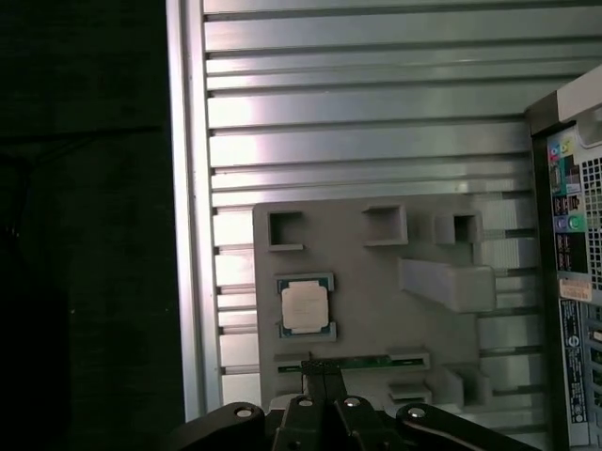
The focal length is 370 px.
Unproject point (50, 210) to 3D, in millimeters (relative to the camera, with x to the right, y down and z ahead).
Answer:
(-802, -59, 1190)

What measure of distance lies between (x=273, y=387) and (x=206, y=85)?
0.310m

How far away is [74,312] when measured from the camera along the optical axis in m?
1.179

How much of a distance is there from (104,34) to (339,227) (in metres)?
1.254

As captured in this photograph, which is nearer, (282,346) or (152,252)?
(282,346)

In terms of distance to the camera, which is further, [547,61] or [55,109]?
[55,109]

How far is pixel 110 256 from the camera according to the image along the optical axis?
1.190 m

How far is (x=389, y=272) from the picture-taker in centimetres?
36.9

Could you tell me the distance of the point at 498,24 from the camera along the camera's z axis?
38.5cm

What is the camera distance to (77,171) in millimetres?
1195

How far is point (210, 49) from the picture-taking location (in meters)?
0.380

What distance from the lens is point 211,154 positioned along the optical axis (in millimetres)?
377

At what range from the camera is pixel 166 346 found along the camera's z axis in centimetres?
118.2

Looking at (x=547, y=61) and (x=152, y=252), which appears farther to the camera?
(x=152, y=252)

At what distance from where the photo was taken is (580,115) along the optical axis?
12.15 inches

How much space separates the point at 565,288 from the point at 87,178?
50.34 inches

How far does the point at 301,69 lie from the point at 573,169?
0.273 m

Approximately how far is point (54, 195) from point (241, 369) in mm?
1128

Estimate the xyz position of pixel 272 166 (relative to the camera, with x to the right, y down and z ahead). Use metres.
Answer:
(-0.027, -0.063, 0.378)

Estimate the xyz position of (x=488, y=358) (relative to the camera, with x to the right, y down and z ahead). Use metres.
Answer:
(0.191, 0.130, 0.374)

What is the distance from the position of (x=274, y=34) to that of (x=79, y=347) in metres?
1.188
